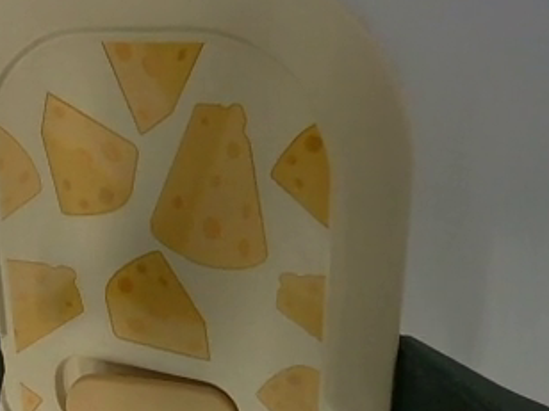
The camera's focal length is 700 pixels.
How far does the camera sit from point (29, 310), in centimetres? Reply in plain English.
The distance from the camera to point (29, 310) is 15.2 cm.
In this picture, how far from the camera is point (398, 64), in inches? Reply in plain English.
From the lens, point (398, 64) is about 6.8 in away.
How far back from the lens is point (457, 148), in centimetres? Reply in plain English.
The depth of point (457, 148) is 17.4 cm.
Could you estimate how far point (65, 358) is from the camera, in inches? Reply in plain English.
The distance between the lens and point (65, 358) is 6.0 in.
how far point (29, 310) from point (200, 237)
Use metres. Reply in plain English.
Straight-line distance, point (29, 310) to point (200, 237): 0.047 m.
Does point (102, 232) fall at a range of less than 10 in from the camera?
Yes.
